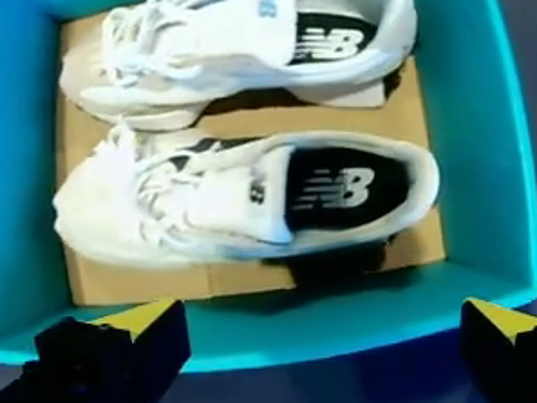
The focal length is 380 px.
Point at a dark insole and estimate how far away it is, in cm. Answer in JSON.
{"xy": [326, 37], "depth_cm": 29.3}
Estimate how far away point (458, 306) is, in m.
0.200
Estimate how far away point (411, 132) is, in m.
0.338
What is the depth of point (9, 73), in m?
0.226
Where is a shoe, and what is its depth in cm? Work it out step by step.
Location: (158, 201)
Edges: (244, 258), (248, 139)
Apparent size = sqrt((248 - 244)^2 + (258 - 139)^2) = 119 px
Actual size: about 6.8 cm
Depth = focal length * actual size / apparent size = 380 * 6.8 / 119 = 21.7 cm
